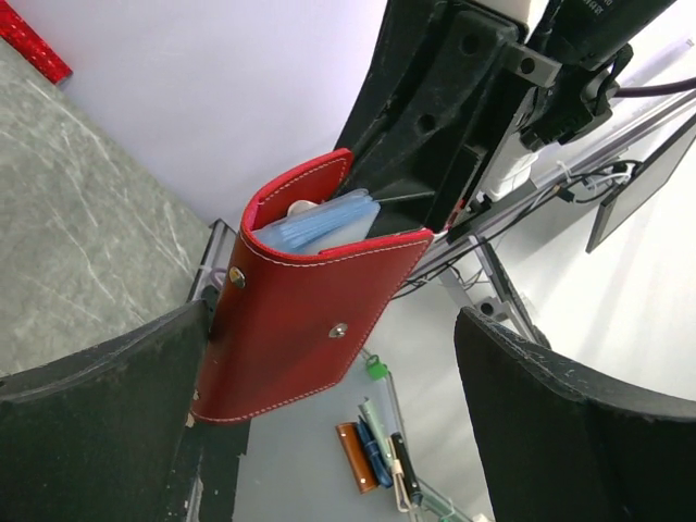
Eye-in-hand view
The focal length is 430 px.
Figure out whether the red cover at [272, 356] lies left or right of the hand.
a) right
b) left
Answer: b) left
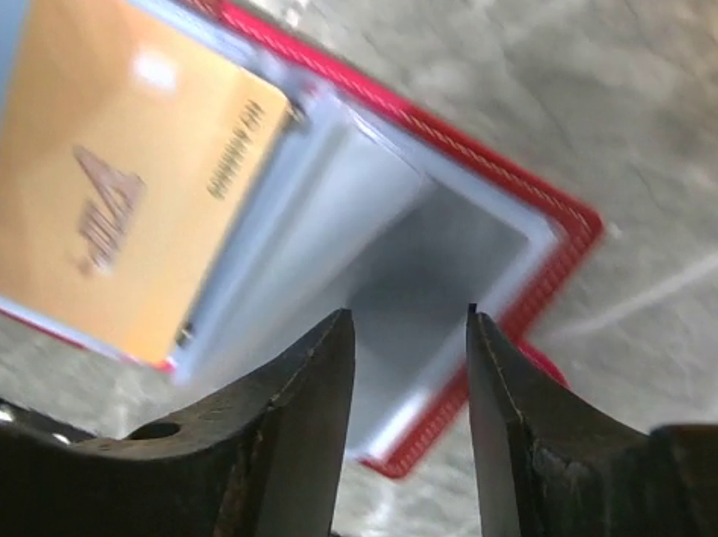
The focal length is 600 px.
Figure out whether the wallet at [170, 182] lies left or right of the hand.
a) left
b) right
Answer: a) left
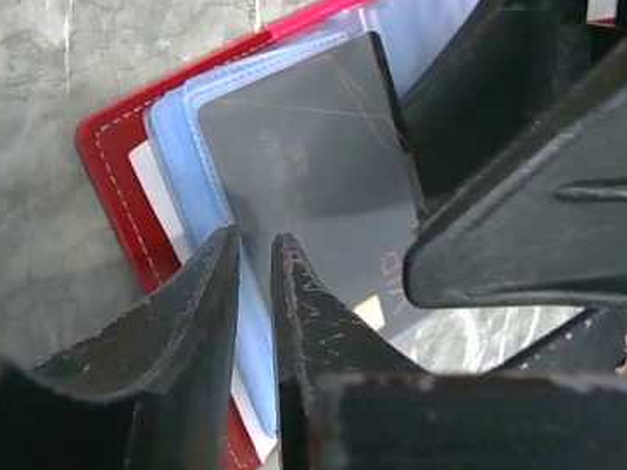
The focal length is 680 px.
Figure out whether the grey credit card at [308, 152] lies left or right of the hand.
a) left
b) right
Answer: b) right
